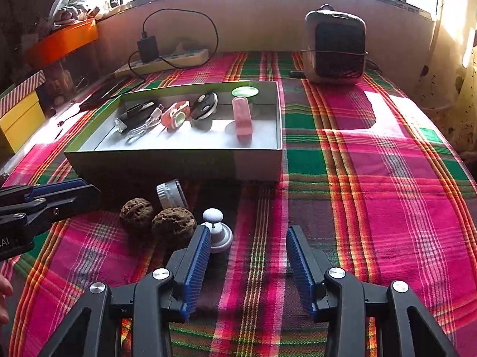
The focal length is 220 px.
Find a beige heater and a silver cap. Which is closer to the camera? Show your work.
Beige heater: pixel (335, 44), depth ≈ 29.0 cm
Silver cap: pixel (172, 194), depth ≈ 15.8 cm
Compare the depths: 15.8 < 29.0
Closer: silver cap
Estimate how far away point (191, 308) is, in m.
0.071
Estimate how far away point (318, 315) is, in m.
0.064
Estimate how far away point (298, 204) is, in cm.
17.4
